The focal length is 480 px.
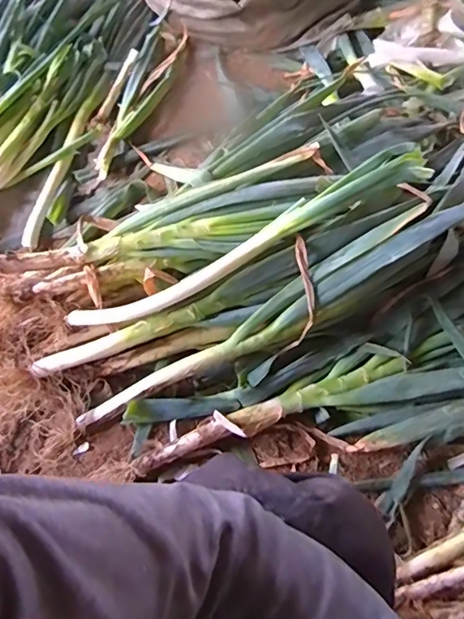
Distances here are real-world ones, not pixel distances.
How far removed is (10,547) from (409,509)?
778 mm

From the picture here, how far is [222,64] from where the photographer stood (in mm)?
1339

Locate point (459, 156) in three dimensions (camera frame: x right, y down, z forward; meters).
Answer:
(0.478, -0.321, 1.018)

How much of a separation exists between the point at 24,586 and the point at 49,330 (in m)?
0.699

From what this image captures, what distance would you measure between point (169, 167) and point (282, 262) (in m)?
0.433

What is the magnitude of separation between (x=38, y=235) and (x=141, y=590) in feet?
2.998

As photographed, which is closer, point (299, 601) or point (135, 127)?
point (299, 601)

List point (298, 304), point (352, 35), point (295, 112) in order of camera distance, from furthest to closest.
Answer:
point (352, 35) → point (295, 112) → point (298, 304)

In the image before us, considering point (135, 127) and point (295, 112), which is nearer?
point (295, 112)

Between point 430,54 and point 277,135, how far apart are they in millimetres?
553

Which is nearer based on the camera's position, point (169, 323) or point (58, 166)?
point (169, 323)

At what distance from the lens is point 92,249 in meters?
0.852

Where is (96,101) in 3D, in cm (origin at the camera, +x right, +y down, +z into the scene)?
(-34.0, -51.9, 121.4)

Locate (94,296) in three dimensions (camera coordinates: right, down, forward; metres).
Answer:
(-0.244, -0.024, 0.861)

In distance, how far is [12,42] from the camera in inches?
48.00

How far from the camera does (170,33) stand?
1349 mm

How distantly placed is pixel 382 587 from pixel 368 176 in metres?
0.623

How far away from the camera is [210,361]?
0.856m

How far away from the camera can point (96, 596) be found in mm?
222

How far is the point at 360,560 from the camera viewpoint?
37.6 cm

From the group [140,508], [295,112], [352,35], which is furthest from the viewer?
[352,35]

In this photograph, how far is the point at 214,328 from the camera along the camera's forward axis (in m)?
0.871

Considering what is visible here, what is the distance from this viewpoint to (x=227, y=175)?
0.916 metres
